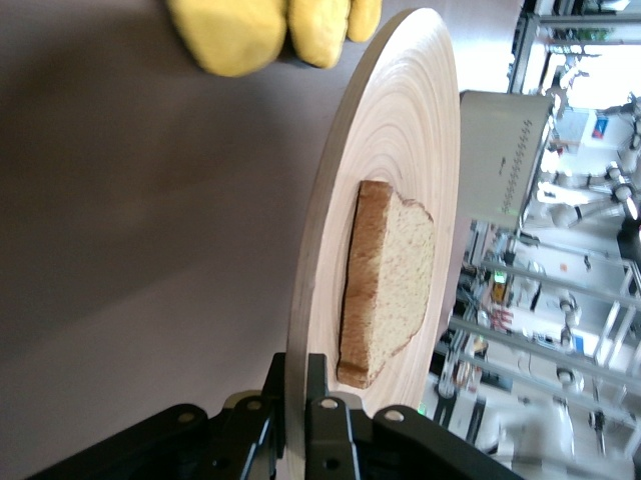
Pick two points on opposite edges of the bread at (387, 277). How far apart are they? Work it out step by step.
Physical size ≈ 10.4 cm
Opposite edges: (377, 373), (397, 195)
Size in the image = √((397 - 377)² + (373 - 195)²) = 179 px
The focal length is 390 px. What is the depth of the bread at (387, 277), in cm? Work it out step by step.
Depth = focal length × physical size / size in the image = 390 × 10.4 / 179 = 22.7 cm
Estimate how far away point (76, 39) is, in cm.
16.8
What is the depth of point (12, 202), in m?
0.162
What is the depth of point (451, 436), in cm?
10.5
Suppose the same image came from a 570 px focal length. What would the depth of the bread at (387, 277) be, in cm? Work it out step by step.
Depth = focal length × physical size / size in the image = 570 × 10.4 / 179 = 33.1 cm
